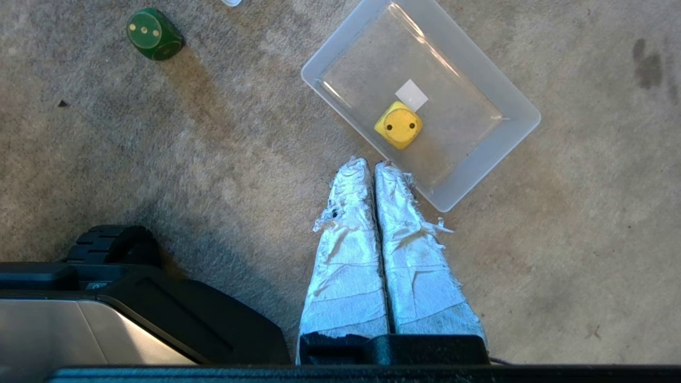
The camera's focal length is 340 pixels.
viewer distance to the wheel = 44.3cm
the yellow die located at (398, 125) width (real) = 5.1cm
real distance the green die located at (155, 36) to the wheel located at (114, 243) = 27.6cm
